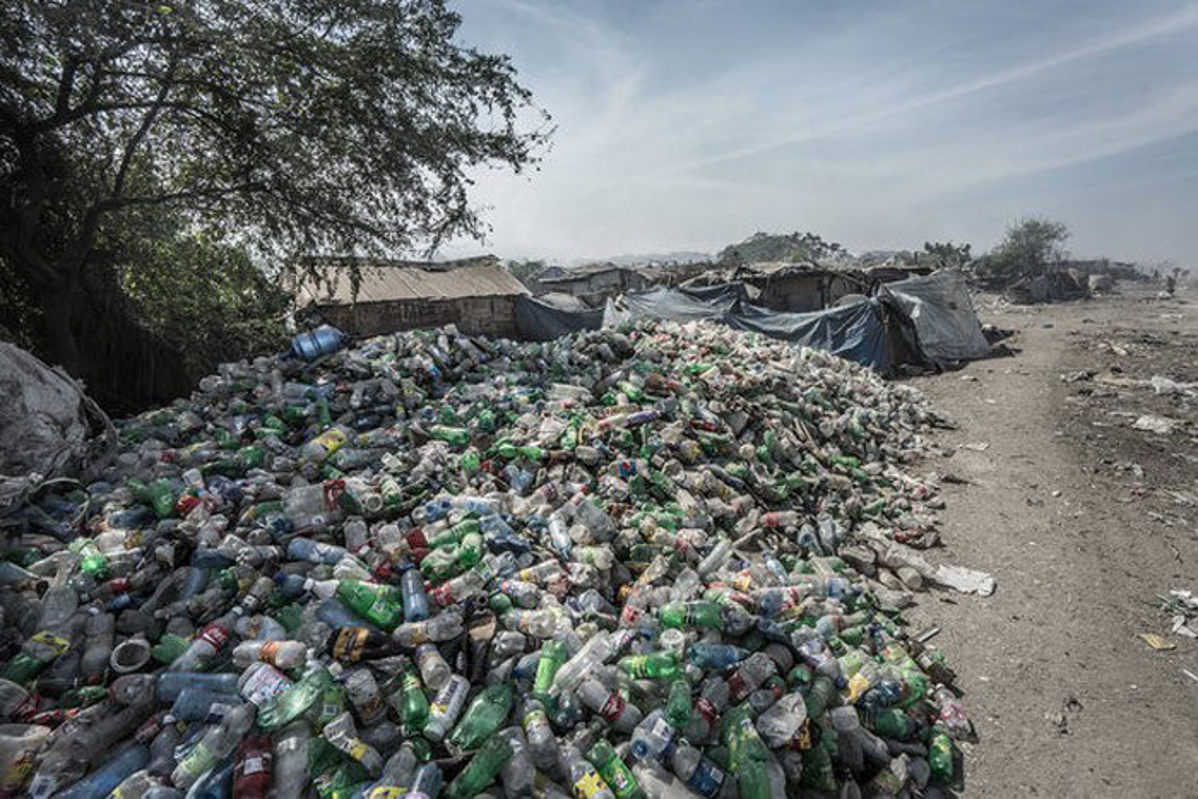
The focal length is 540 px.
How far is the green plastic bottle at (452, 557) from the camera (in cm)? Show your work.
Edge pixels: (421, 573), (484, 543)
Real size ≈ 38.8 cm
Apparent size = √((484 - 421)² + (573 - 543)²) = 70 px
Distance from the camera = focal length × real size / apparent size = 540 × 38.8 / 70 = 299.3 cm
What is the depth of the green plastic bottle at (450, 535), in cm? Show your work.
Edge pixels: (429, 547), (479, 522)
Real size ≈ 33.8 cm
Apparent size = √((479 - 429)² + (547 - 522)²) = 56 px
Distance from the camera = focal length × real size / apparent size = 540 × 33.8 / 56 = 325.9 cm
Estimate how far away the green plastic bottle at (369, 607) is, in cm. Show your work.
Edge pixels: (336, 597), (402, 608)
Real size ≈ 32.5 cm
Apparent size = √((402 - 336)² + (608 - 597)²) = 67 px
Distance from the camera = focal length × real size / apparent size = 540 × 32.5 / 67 = 261.9 cm
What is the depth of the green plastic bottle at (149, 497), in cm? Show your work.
Edge pixels: (132, 497), (176, 497)
Real size ≈ 27.7 cm
Apparent size = 176 - 132 = 44 px
Distance from the camera = focal length × real size / apparent size = 540 × 27.7 / 44 = 340.0 cm
